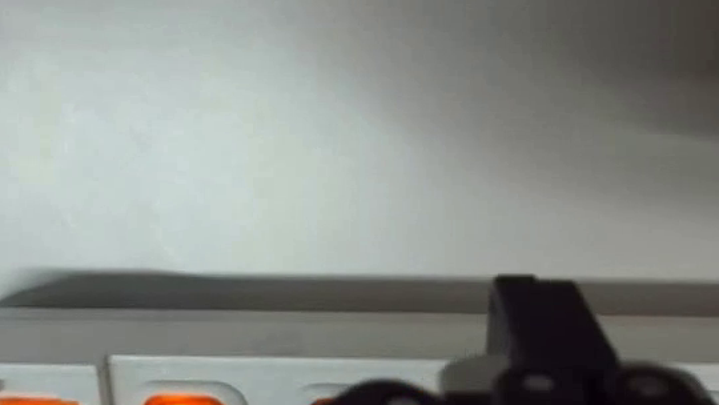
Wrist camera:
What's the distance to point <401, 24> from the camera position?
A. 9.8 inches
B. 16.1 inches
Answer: A
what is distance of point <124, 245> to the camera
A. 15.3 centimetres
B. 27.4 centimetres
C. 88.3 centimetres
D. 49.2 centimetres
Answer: B
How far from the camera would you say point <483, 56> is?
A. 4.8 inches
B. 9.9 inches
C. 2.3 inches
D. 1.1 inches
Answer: B
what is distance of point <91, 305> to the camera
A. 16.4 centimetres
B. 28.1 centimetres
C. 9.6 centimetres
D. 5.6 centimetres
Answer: B
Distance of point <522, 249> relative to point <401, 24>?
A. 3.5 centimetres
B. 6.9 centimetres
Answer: B
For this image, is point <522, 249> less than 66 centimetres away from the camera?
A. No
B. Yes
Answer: B
